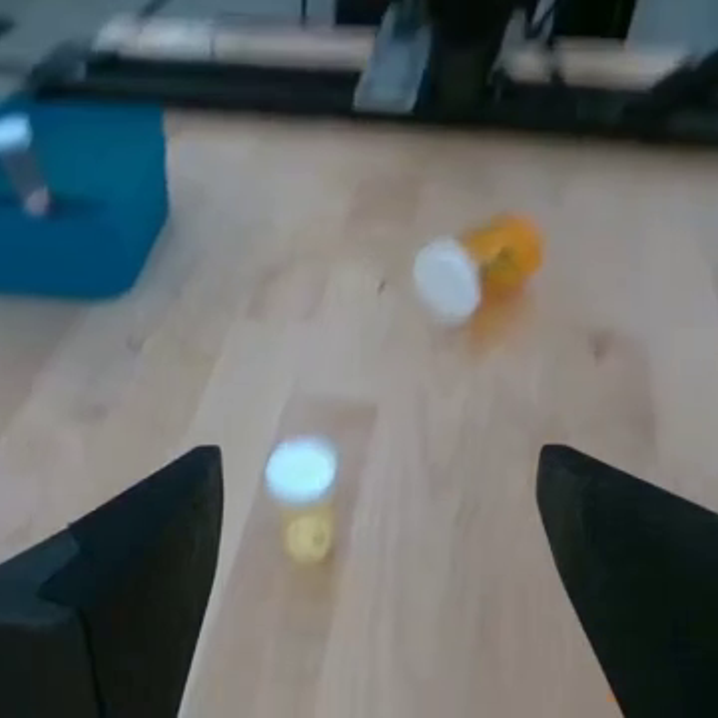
how much sideways and how much vertical for the gripper to target the small bottle seen at 10,138 8.4 in to the left and 2.0 in up
How far left/right must the TCP travel to sit in line with the pale orange medicine bottle seen at 475,266? 2.8 in to the right
